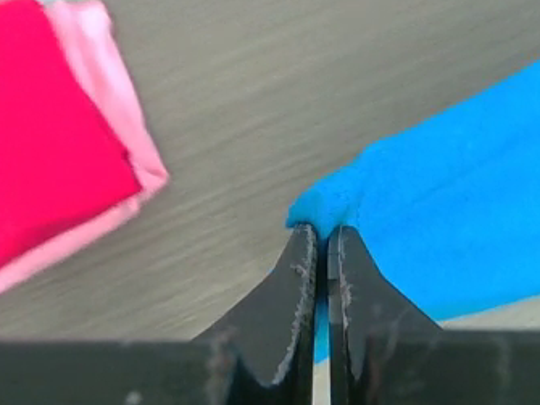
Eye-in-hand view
The point at <118, 86> is at a depth of 0.556 m.
From the lens, the point at <450, 375> is about 0.033 m away.
The estimated depth of the point at <26, 110> from the camera is 0.505 m.
Looking through the camera, the point at <142, 307> is about 0.522 m away.
